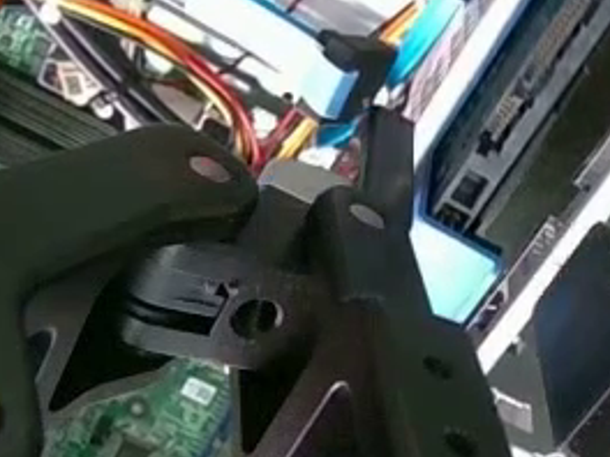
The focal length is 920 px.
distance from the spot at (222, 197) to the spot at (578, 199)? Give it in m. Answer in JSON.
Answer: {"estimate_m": 0.10}
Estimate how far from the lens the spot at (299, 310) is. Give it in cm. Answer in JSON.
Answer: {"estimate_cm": 11}
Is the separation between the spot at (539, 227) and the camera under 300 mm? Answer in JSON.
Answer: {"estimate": true}
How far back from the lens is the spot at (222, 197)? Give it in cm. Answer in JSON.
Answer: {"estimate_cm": 11}
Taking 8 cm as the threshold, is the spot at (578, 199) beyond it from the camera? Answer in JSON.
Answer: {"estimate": true}
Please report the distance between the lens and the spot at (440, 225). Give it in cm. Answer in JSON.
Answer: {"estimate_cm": 19}
